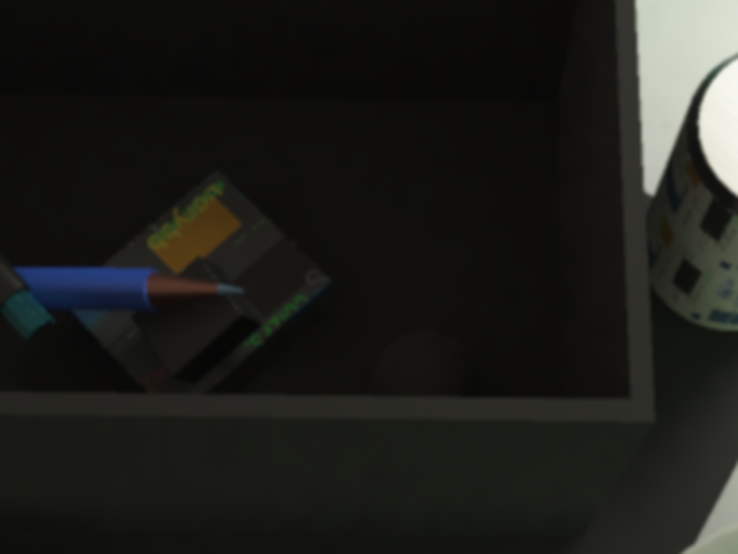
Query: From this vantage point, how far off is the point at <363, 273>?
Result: 561 mm
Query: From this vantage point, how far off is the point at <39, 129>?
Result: 591 mm
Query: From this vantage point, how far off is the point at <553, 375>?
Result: 541 mm
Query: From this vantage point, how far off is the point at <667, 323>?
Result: 551 mm
